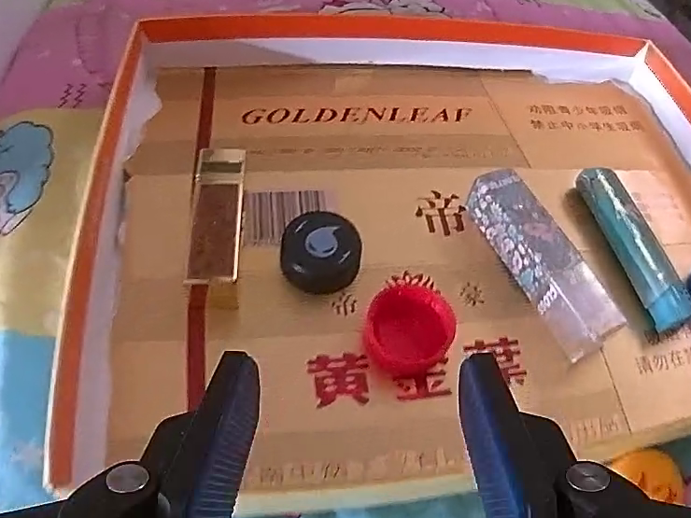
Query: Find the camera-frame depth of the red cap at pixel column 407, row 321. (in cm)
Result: It's 20.0 cm away.
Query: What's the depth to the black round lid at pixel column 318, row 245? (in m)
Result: Close to 0.207 m.
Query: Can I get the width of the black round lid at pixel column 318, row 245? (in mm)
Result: Approximately 29 mm.
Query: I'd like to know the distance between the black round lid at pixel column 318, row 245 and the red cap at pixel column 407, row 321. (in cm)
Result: Straight line: 4.2 cm.
